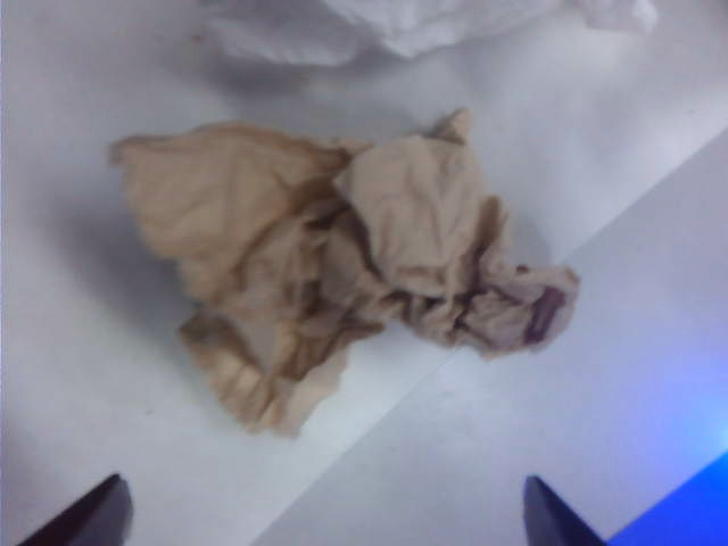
- If we only count the gripper's forward direction, how far is the tan ball at 341,262 from the fingertips?
- approximately 0.051 meters
- Tell me whether the tan ball at 341,262 is above or below the gripper axis in the wrist view, and how far.
- 0.018 meters up
